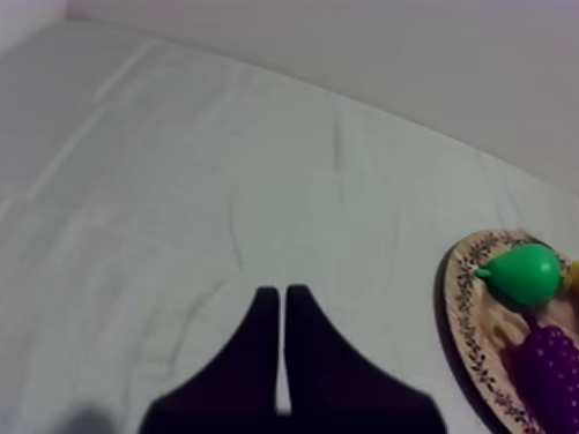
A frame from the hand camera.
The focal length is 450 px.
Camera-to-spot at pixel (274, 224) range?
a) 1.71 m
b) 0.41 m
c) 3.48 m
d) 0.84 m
b
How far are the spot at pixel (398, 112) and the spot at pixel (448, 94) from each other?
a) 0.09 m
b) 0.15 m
a
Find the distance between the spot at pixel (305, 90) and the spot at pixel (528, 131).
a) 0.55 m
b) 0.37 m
b
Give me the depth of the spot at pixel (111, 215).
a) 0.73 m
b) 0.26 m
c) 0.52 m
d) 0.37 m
d
